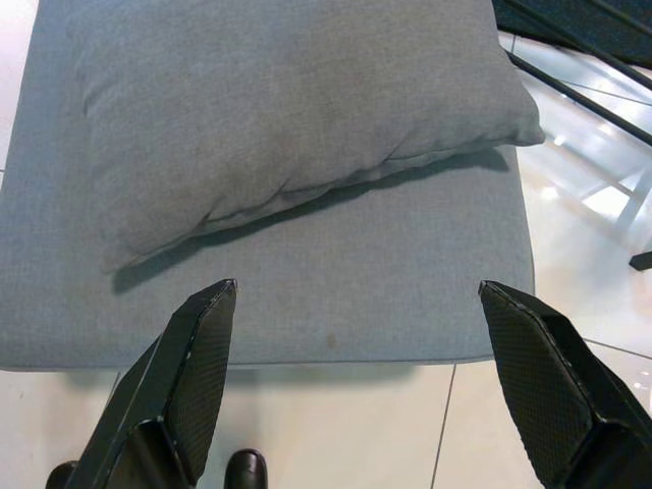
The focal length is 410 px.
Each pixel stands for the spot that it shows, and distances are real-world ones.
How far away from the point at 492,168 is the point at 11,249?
1.534 ft

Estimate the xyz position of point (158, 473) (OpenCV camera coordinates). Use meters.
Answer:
(-0.029, 0.040, 0.070)

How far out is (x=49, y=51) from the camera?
431 millimetres

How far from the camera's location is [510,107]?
34.5cm

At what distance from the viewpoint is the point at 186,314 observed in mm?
89

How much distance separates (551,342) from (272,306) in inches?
12.03

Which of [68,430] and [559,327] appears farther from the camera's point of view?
[68,430]

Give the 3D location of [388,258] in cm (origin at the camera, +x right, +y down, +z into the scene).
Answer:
(5.7, 2.0, 39.4)

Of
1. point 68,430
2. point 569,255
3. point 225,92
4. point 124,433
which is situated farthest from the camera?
point 569,255

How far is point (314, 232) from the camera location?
1.274ft

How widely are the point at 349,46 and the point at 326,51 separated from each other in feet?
0.062

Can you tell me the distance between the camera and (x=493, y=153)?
0.437 metres

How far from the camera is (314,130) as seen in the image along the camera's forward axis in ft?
1.009

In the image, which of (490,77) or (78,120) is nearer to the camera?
(490,77)

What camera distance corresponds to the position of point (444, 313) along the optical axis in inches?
15.41

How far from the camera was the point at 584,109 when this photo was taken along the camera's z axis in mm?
867

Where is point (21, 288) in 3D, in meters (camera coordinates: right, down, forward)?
(-0.269, 0.046, 0.363)

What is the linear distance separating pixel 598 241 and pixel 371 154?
697mm

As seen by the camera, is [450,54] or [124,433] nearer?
[124,433]

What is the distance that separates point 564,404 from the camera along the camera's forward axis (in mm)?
75

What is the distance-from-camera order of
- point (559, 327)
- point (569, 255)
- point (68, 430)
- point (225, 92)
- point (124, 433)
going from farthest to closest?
point (569, 255)
point (68, 430)
point (225, 92)
point (559, 327)
point (124, 433)

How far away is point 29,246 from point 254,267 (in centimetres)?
20.4

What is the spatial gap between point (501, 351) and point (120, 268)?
0.292m
